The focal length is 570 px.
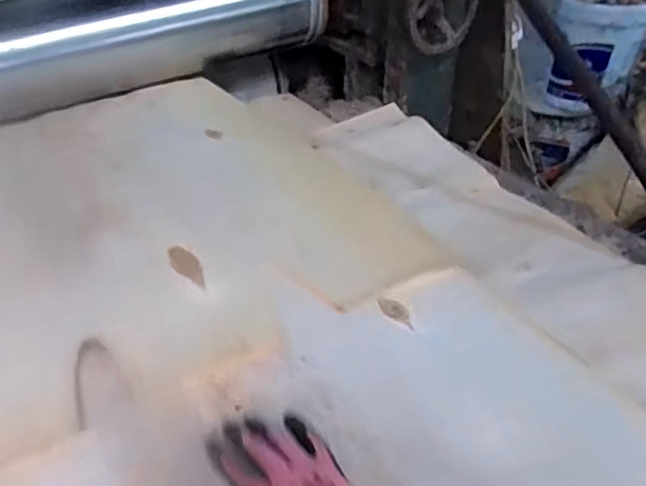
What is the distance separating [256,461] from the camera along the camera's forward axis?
1.474 feet

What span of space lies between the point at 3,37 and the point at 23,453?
0.949 metres

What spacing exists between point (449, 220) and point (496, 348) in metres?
0.411

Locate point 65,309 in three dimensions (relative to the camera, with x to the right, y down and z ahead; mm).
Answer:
(-317, 81, 666)

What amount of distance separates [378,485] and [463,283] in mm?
281

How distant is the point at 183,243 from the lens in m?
0.753

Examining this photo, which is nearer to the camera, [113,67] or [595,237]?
[595,237]

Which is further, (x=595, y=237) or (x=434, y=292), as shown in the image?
(x=595, y=237)

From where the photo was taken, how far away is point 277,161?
1029 mm

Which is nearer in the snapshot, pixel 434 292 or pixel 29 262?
pixel 434 292

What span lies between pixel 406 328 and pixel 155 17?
0.937 meters

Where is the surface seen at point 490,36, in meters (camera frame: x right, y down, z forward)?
(0.371, -0.462, 1.419)

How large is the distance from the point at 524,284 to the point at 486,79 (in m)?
0.797

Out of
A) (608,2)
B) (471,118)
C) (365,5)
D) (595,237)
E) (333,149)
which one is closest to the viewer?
(595,237)

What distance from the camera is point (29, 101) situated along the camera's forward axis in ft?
3.917

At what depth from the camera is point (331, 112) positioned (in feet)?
4.599

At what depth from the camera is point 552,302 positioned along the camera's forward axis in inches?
31.60

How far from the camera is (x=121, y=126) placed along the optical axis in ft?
3.372

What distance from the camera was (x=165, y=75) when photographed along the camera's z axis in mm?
1278

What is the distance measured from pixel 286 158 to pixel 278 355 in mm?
523

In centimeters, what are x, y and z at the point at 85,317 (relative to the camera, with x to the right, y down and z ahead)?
(-28.3, 8.9, 64.8)

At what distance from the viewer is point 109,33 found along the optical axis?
1.211 m

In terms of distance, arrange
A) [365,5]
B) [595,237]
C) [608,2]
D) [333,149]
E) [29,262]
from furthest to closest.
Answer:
[608,2]
[365,5]
[333,149]
[595,237]
[29,262]
